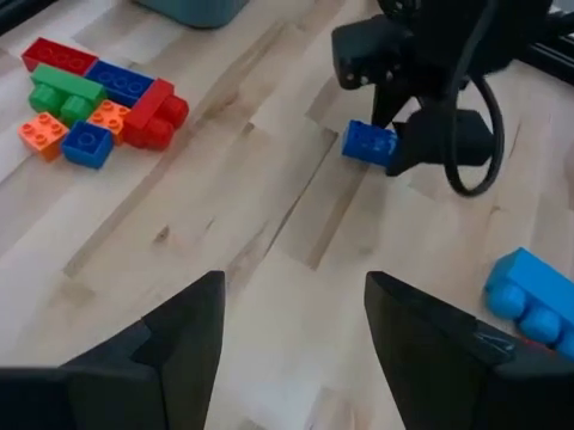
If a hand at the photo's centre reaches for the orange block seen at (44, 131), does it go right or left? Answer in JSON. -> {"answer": "left"}
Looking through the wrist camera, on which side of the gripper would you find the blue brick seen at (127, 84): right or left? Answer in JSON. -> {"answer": "left"}
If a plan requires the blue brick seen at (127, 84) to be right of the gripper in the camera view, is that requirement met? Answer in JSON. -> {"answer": "no"}
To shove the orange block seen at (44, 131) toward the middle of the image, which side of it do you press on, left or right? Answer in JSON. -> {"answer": "left"}
